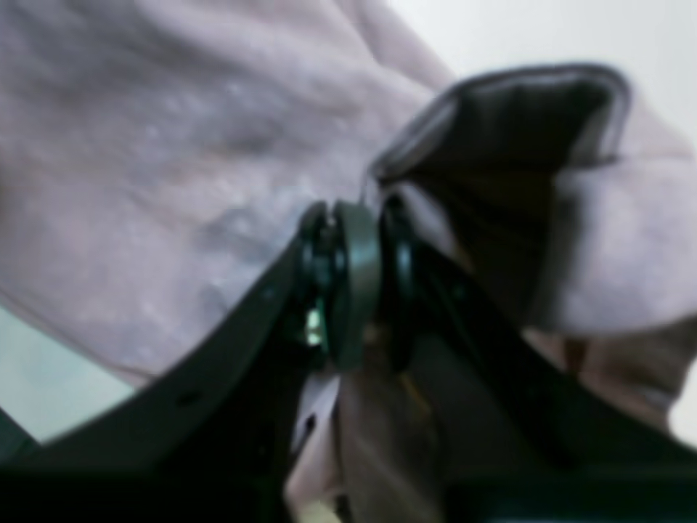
Seen from the camera, the surface at 467,51 lies at a depth of 0.147 meters.
The surface at 52,363 appears at a camera distance of 0.169 meters.
The distance between the lens and the surface at 621,57 is 0.154 meters.
The surface at 471,40 has a depth from the camera of 0.146 meters.
Along the camera's viewing axis, the surface at 675,87 is 0.161 meters out.
